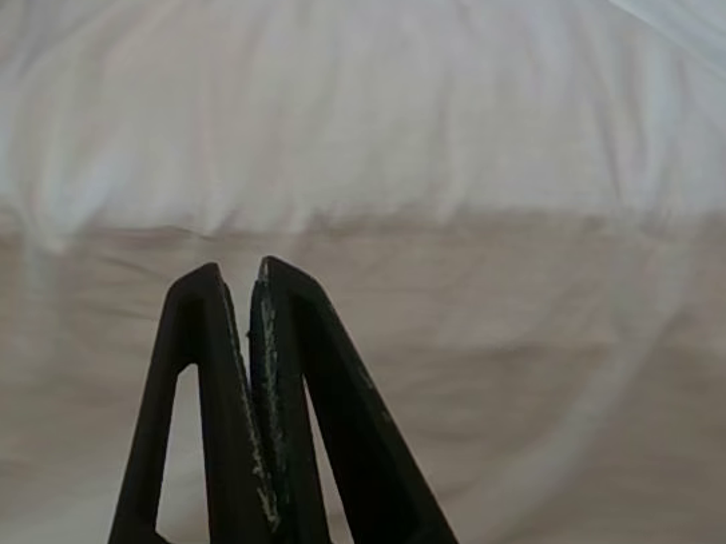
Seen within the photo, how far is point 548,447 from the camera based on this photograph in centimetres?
42.6

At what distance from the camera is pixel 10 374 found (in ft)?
1.167

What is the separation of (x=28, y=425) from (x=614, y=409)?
0.267 meters

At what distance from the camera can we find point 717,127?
396 millimetres

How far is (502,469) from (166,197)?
21.3cm

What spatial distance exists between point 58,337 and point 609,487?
277 millimetres

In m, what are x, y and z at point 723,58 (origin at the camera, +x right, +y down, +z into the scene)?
(0.154, -0.093, 0.422)

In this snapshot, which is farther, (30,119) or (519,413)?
(519,413)

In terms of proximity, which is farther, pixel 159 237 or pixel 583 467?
pixel 583 467

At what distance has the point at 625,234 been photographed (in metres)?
0.377

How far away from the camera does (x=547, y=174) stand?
1.224ft

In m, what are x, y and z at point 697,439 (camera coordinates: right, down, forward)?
(0.152, 0.079, 0.435)

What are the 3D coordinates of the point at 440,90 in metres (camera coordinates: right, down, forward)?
(0.030, -0.076, 0.382)

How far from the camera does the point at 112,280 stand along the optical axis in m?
0.340

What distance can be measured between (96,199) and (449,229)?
14.3 cm

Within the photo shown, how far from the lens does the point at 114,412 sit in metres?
0.373

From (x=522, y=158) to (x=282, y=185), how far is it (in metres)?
0.099

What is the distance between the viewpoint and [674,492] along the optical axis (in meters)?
0.457

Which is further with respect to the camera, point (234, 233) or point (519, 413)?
point (519, 413)

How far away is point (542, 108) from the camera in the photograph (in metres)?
0.386

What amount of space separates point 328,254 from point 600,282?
0.377ft
